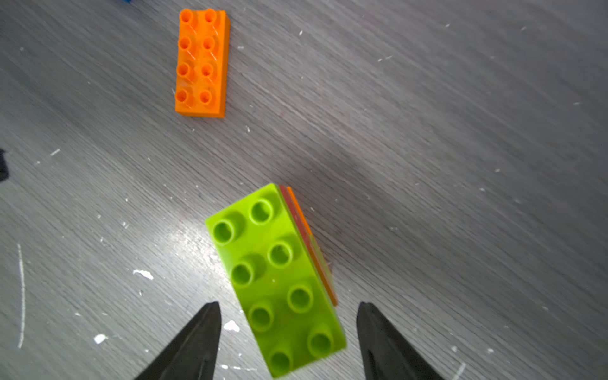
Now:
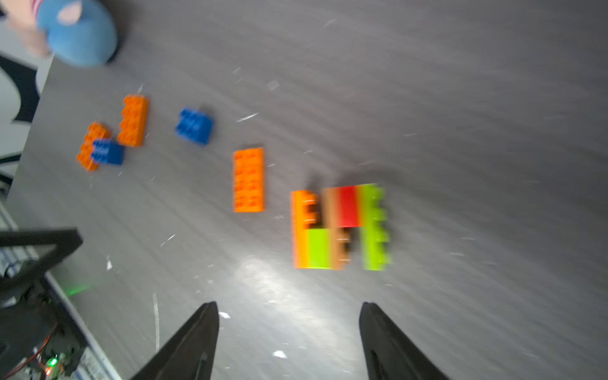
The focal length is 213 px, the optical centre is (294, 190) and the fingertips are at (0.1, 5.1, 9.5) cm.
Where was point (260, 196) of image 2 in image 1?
[218, 91]
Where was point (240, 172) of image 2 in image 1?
[188, 44]
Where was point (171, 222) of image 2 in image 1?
[55, 127]
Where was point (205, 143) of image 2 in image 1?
[127, 0]
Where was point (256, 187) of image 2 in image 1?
[213, 75]
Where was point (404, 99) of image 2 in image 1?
out of view
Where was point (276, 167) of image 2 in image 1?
[248, 52]
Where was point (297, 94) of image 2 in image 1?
out of view
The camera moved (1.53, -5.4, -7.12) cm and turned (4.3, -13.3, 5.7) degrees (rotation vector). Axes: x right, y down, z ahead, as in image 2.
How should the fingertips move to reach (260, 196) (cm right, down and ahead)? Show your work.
Match in image 1: (218, 91)
Lens distortion: small
Without the rotation = (218, 91) rotated by (-4.3, 13.3, -5.7) degrees = (264, 120)
Parallax in y = 120 - 196 = -76 px
Pixels from centre = 120 - 190 = -70 px
Depth = (focal length · move down - pixels from centre · move ahead) / parallax = (213 · (-5.4) - (-70) · (-7.12)) / (-76) = (-1150.2 - 498.4) / (-76) = -1648.6 / (-76) = 21.7 cm
Right of the camera = (x - centre x) · depth / focal length = (260 - 294) · 21.7 / 213 = -3.5 cm
Down from the camera = (y - centre y) · depth / focal length = (196 - 190) · 21.7 / 213 = 0.6 cm
Offset = (right, down, depth) - fingertips = (-3.5, 0.6, 21.7) - (0.1, 5.1, 9.5) = (-3.6, -4.5, 12.2) cm
Between the fingers? no
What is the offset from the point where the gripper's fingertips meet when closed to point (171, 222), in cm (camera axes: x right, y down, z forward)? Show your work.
Match in image 1: (55, 127)
Lens distortion: small, but non-square pixels can throw off triangulation
Estimated depth ≈ 28.0 cm
Right of the camera ≈ -16.2 cm
Down from the camera ≈ 3.9 cm
Offset = (right, down, depth) - fingertips = (-16.2, 3.9, 28.0) - (0.1, 5.1, 9.5) = (-16.3, -1.2, 18.5) cm
Between the fingers? no
